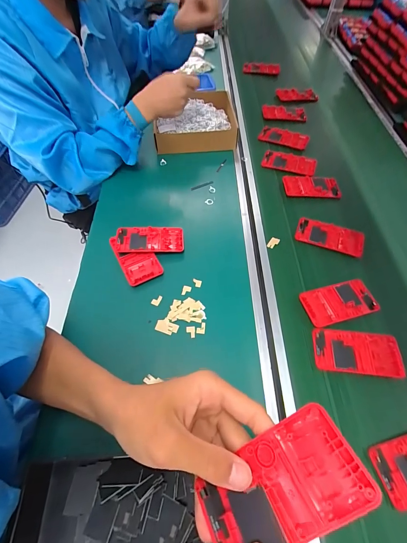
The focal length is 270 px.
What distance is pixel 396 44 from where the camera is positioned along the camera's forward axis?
0.783 metres

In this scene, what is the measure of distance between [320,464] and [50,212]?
961mm

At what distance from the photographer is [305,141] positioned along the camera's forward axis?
69.0 centimetres

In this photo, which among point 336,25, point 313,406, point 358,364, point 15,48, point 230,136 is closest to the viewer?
point 313,406

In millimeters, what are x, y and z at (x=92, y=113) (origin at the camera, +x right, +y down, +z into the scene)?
(-269, -385, 656)

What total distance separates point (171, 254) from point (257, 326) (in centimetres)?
19.9

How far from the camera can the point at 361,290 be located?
0.457 m

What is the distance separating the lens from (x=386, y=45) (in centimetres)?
81.7

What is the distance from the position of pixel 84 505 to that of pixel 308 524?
0.827 ft

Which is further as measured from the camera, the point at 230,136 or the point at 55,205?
the point at 55,205

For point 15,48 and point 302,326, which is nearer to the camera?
point 302,326

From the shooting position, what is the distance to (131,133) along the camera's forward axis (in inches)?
22.50

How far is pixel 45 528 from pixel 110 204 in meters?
0.514

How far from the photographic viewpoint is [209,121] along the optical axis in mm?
673

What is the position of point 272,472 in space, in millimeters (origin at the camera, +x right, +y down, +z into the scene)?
(49, 142, 190)

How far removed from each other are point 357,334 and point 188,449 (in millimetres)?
333

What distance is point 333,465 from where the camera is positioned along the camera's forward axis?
17.9 cm

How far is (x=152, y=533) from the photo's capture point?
267mm

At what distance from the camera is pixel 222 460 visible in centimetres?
19.2

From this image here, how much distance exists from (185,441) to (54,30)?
0.749m

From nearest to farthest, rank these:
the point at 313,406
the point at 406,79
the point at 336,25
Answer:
the point at 313,406
the point at 406,79
the point at 336,25

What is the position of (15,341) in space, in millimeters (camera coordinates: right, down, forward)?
(-178, 66, 254)

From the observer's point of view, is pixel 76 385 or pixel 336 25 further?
pixel 336 25
